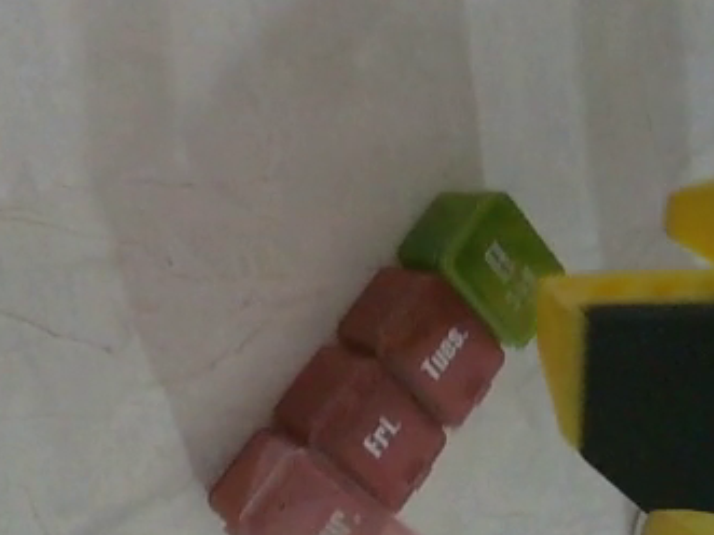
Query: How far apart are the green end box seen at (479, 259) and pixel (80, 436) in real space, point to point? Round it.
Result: approximately 11 cm
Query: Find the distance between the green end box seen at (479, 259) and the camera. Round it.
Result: approximately 23 cm
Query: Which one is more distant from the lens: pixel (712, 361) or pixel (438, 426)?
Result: pixel (438, 426)
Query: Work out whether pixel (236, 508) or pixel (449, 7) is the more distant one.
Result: pixel (449, 7)
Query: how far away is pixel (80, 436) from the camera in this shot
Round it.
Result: approximately 20 cm
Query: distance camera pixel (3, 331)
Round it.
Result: approximately 18 cm
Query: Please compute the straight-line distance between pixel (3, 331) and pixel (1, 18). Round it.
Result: approximately 7 cm
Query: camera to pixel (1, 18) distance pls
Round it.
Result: approximately 17 cm
